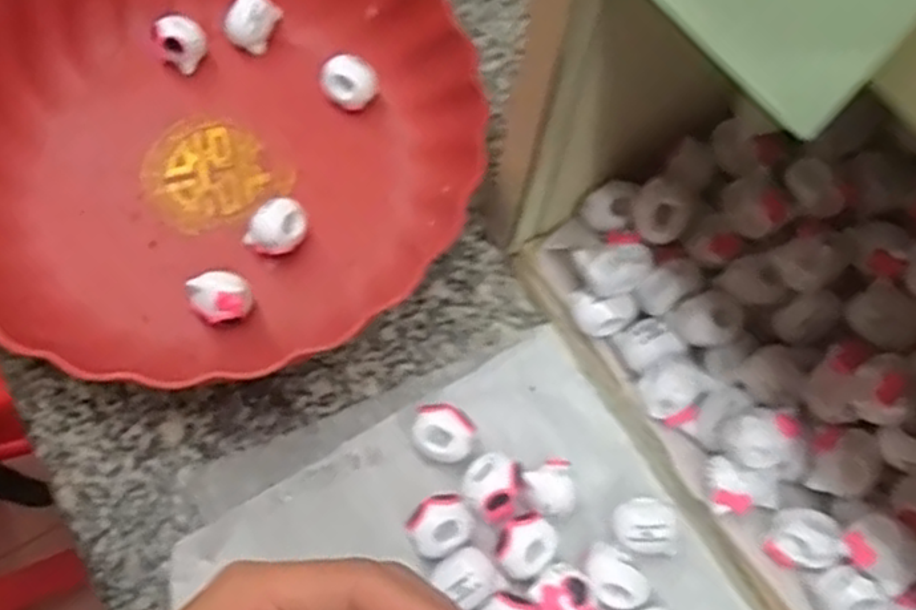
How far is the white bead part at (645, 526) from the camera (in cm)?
32.9
